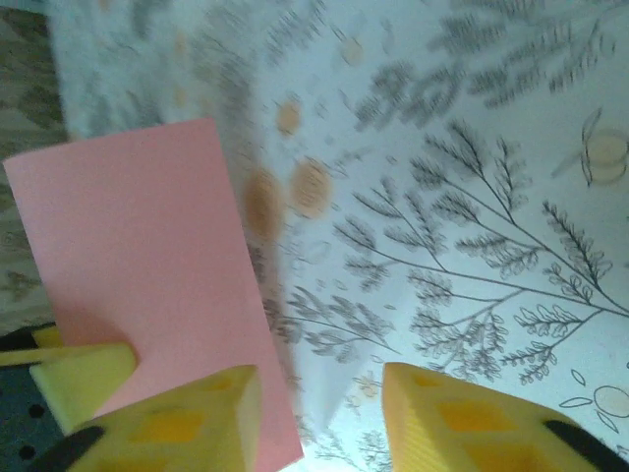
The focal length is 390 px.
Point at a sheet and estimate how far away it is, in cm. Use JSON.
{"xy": [462, 122], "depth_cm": 12.6}
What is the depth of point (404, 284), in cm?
15.4
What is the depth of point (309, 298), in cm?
20.1
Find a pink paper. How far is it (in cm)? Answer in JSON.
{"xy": [130, 213], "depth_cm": 18.5}
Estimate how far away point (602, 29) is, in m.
0.096
